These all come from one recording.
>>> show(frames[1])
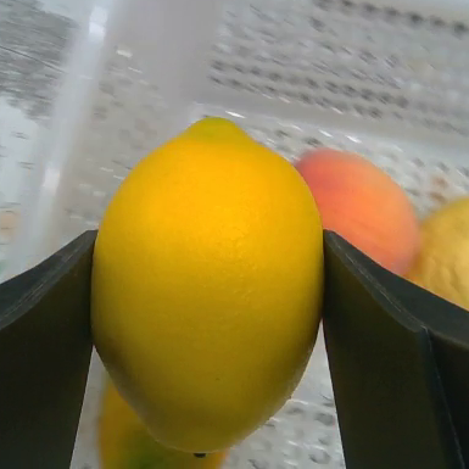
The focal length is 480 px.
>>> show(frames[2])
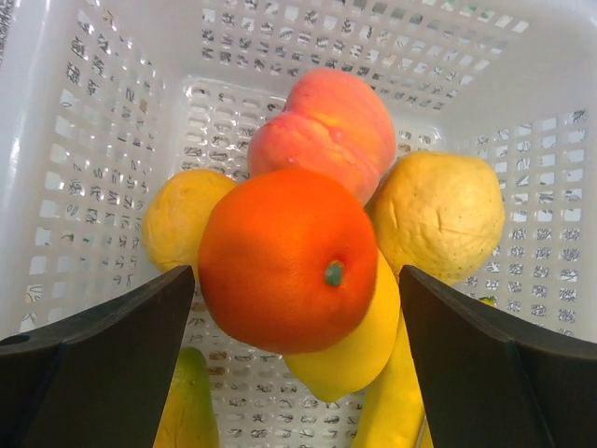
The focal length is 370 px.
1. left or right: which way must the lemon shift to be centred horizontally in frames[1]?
right
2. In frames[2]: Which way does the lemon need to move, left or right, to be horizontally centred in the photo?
left
